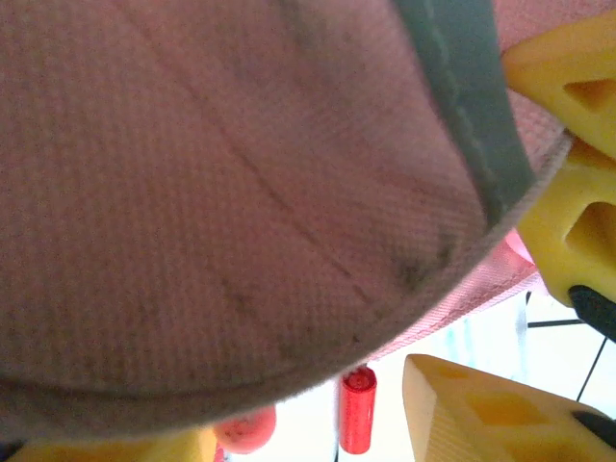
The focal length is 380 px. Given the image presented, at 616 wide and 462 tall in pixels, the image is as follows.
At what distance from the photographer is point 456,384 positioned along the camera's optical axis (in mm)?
74

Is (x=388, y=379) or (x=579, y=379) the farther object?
(x=579, y=379)

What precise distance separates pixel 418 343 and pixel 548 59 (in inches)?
6.00

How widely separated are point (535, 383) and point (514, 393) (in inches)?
8.57

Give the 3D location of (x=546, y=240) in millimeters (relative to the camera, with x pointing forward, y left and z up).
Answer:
(75, -48, -1)

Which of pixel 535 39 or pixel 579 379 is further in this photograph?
pixel 579 379

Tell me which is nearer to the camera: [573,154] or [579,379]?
[573,154]

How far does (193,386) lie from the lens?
6.4 cm

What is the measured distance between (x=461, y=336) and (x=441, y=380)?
13.7cm

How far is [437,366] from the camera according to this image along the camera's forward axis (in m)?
0.082

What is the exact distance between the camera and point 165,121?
68mm

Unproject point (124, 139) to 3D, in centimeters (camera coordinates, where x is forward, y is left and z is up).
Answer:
(6.6, 3.2, 1.6)

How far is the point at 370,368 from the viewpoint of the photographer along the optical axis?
0.174 m

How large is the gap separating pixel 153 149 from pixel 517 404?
0.266 ft

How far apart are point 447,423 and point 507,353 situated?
0.598 feet

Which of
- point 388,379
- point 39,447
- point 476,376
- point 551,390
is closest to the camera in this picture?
point 39,447

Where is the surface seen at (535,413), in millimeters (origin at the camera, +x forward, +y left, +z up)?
(65, -40, -31)

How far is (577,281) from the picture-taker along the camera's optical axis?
7.3 cm

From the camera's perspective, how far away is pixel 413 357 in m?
0.087

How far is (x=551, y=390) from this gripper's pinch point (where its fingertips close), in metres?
0.243

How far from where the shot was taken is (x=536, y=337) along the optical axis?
0.227 metres

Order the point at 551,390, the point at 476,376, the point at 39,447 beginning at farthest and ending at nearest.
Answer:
the point at 551,390 > the point at 476,376 > the point at 39,447

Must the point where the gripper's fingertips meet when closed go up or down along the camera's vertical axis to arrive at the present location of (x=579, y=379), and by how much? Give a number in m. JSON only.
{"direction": "down", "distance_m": 0.070}

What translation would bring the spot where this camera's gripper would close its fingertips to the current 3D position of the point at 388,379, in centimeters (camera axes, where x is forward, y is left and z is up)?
(9.7, -4.0, -3.9)

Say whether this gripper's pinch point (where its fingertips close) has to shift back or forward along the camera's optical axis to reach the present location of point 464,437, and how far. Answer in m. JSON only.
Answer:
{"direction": "back", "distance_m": 0.033}

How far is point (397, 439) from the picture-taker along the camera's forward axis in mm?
210

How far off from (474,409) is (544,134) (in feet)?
0.165
